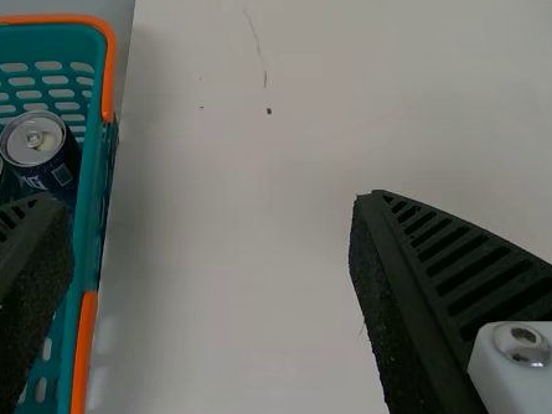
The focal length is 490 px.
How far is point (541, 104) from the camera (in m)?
0.417
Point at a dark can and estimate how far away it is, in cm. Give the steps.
Position in the image: (37, 144)
Endpoints: (17, 118), (71, 190)
Span in pixels = √((71 - 17)² + (190 - 118)²) = 90 px
Real span ≈ 7.5 cm
Distance from the camera = focal length × real span / span in pixels = 490 × 7.5 / 90 = 40.8 cm
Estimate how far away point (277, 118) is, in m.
0.415
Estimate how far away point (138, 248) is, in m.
0.360
